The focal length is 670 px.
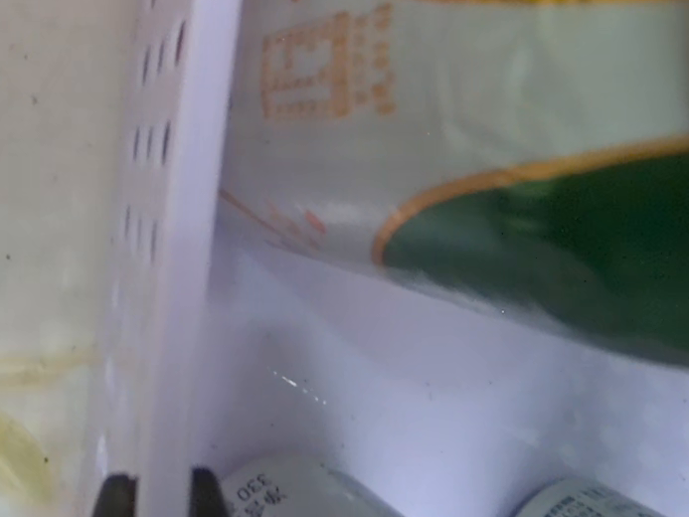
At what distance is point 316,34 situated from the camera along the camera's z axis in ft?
0.321

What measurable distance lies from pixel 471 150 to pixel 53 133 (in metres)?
0.097

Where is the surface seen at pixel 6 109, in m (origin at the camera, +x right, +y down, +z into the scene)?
(-0.073, -0.029, 0.131)

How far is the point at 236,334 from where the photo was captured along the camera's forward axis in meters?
0.173

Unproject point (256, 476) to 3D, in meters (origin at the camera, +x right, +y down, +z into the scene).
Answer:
(-0.023, 0.049, 0.174)

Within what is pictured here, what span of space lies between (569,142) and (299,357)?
0.396 feet

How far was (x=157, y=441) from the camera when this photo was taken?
3.10 inches

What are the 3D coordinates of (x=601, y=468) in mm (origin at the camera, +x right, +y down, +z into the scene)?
(73, 57, 249)

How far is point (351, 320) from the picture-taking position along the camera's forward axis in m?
0.191

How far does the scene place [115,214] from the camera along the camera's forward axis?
143mm

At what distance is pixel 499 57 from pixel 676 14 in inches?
0.59

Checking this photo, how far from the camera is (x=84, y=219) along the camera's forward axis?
145mm

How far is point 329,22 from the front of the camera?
95 mm

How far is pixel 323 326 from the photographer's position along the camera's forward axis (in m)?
0.187

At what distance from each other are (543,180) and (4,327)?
0.114 m

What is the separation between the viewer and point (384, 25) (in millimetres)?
86
